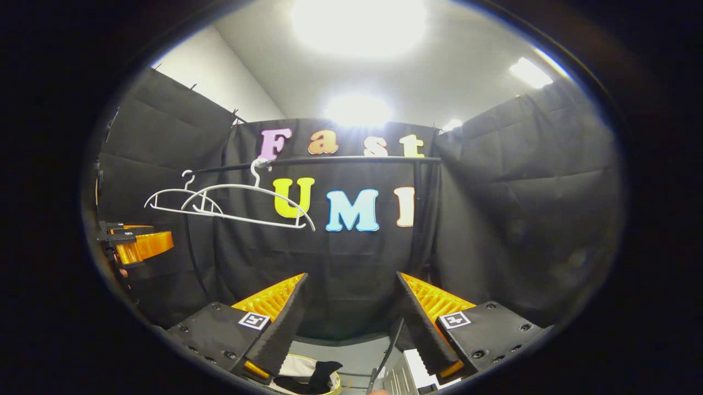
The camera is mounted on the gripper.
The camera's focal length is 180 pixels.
Which is nearer to the camera, would you say: the spot at pixel (x=293, y=135) or the spot at pixel (x=425, y=318)? Answer in JSON.
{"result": "spot at pixel (x=425, y=318)"}
Quick one: depth of the spot at pixel (x=263, y=280) (centimetres)? Answer in JSON.
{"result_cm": 97.6}
Estimate how far from the lens the spot at pixel (x=449, y=223) is. Report lengths in centimetres. Answer in JSON.
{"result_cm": 94.3}
